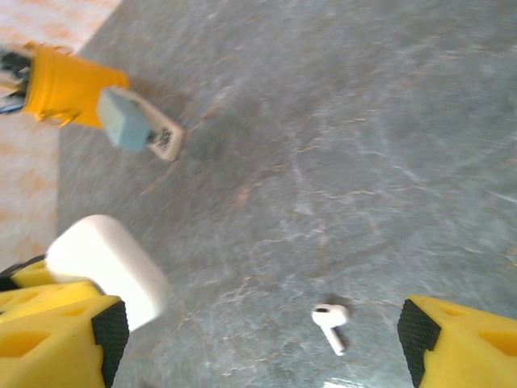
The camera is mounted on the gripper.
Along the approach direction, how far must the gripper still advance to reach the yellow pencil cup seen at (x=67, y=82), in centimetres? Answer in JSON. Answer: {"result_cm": 34.5}
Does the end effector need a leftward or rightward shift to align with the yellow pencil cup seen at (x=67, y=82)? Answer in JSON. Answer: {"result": "left"}
